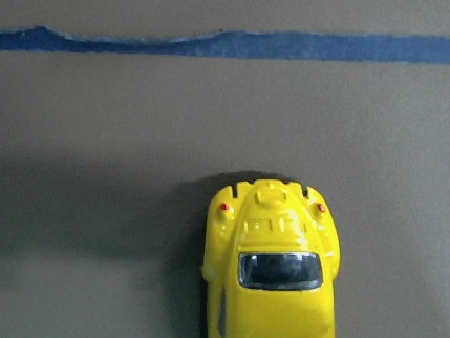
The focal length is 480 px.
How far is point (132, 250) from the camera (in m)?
0.186
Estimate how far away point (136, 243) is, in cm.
18.5
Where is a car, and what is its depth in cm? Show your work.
Location: (271, 268)
Edges: (202, 265), (339, 265)
Span in pixels = 339 − 202 = 137 px
Physical span ≈ 4.5 cm
Depth = focal length × physical span ÷ span in pixels = 480 × 4.5 ÷ 137 = 15.8 cm
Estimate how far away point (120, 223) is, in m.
0.184
